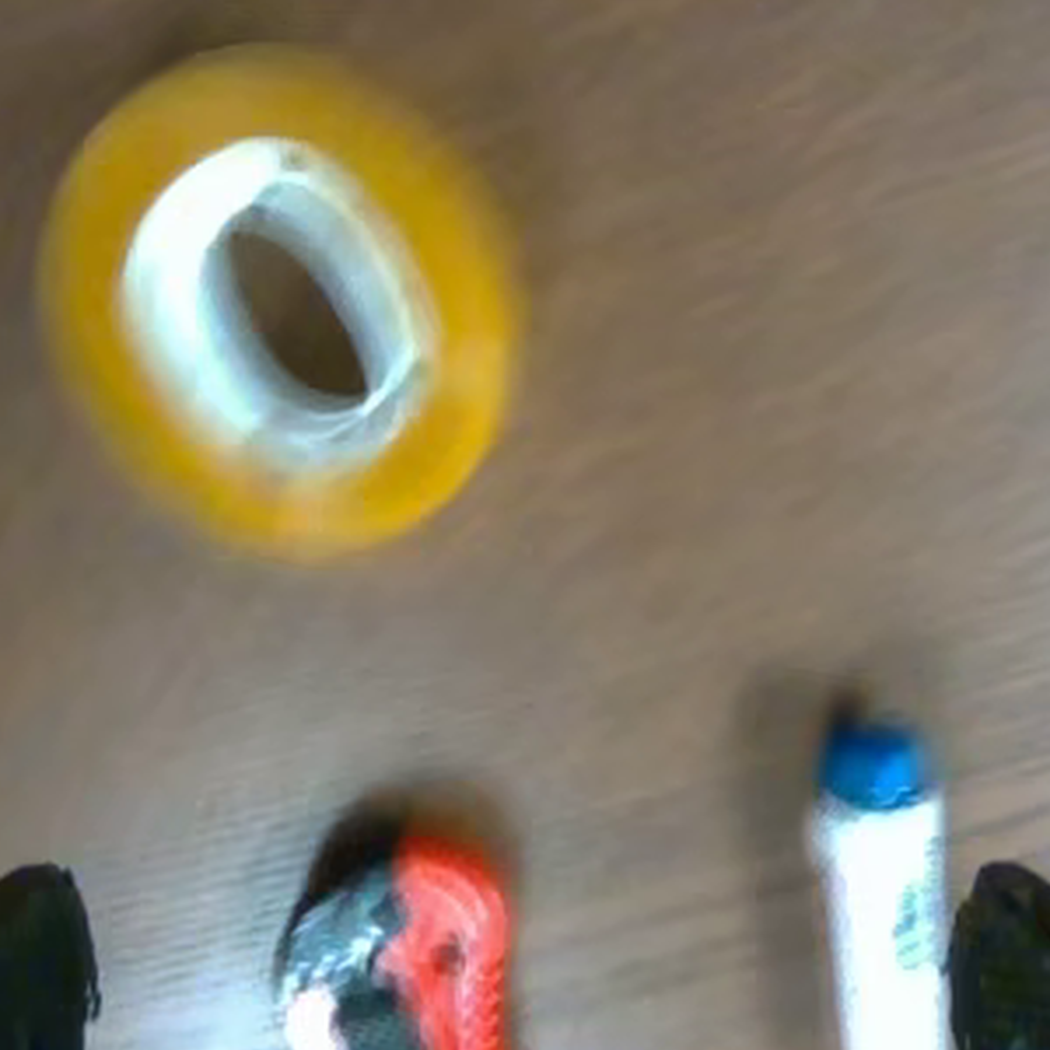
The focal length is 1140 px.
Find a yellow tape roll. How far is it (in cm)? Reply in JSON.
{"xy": [257, 145], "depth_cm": 12.7}
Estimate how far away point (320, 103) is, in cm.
12.7
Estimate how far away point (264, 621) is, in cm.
16.6
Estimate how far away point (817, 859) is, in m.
0.170
